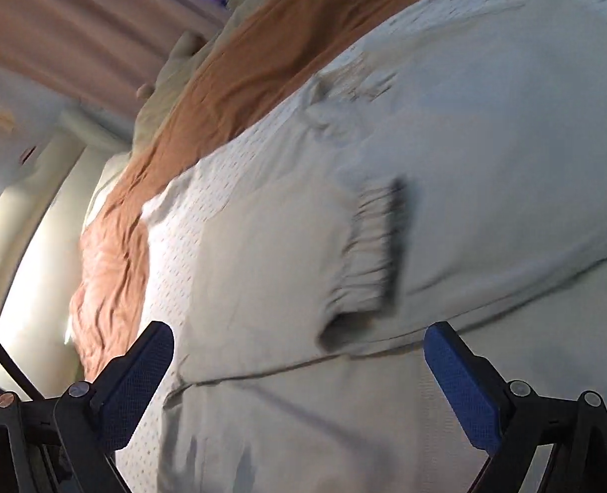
Tell me the distance from the viewpoint to the surface at (529, 375).
=> 14.8 centimetres.
How far is the surface at (543, 376) from me, looking through this camera?
=> 14.1 centimetres.
Please report the distance between the lens and the surface at (159, 25).
=> 111.8 centimetres.
For this photo, is the surface at (475, 462) or the surface at (77, 185) closer to the camera?
=> The surface at (475, 462).
